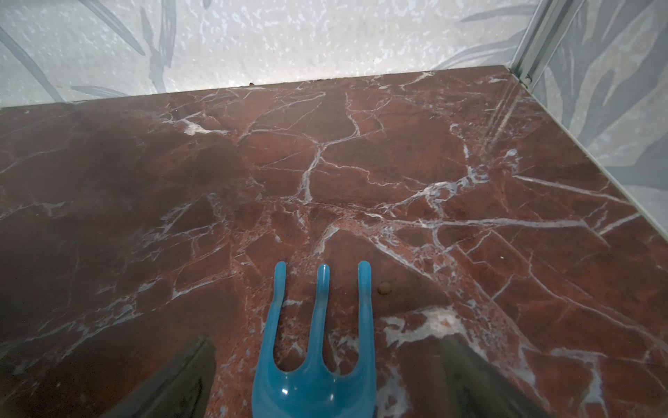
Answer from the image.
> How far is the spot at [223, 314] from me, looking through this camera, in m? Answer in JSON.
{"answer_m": 0.171}
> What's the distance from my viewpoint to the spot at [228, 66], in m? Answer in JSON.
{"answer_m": 0.393}
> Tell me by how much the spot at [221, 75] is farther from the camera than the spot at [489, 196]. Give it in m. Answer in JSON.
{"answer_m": 0.191}
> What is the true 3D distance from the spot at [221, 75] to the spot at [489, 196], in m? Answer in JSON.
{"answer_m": 0.430}
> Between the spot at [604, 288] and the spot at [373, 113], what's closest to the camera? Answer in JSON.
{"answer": "spot at [604, 288]"}
